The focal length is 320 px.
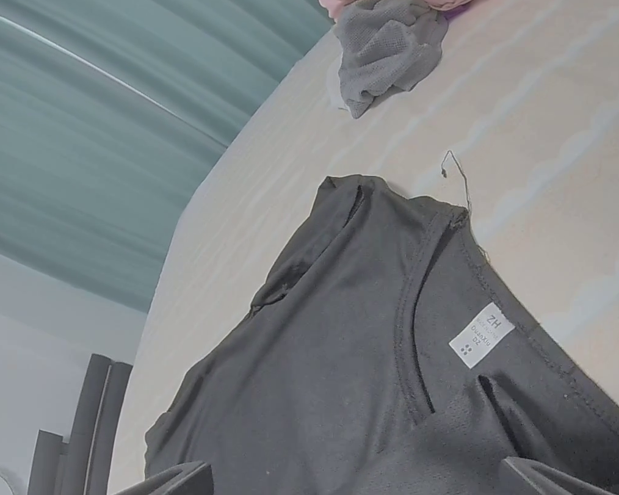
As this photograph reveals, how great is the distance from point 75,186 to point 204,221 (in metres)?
1.43

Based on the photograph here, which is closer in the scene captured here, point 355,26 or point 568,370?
point 568,370

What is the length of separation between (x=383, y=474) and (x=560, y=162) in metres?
0.20

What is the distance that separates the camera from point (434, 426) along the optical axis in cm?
12.8

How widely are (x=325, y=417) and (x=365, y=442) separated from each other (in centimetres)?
4.2

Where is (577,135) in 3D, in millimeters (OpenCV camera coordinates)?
(158, -76, 150)

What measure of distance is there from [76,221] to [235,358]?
2166 mm

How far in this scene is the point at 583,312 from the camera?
10.9cm

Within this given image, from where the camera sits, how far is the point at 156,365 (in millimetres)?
651

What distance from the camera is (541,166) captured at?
0.535 feet

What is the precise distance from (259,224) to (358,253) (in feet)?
0.90

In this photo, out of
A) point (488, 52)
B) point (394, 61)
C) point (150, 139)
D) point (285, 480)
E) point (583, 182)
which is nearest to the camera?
point (583, 182)

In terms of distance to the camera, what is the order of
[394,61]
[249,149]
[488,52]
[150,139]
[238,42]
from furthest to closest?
[150,139] → [238,42] → [249,149] → [394,61] → [488,52]

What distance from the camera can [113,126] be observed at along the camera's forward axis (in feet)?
5.04

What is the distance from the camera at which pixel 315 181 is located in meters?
0.40

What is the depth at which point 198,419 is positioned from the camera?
34.4 cm

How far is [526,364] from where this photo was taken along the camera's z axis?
0.12 meters

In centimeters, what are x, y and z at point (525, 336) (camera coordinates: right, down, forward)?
(10.1, 3.9, 12.3)

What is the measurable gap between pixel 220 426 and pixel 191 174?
1678mm

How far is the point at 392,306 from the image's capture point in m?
0.19

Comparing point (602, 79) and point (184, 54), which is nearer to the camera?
point (602, 79)

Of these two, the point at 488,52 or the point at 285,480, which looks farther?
the point at 488,52

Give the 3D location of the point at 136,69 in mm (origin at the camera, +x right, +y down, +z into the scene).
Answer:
(-821, -859, 1355)
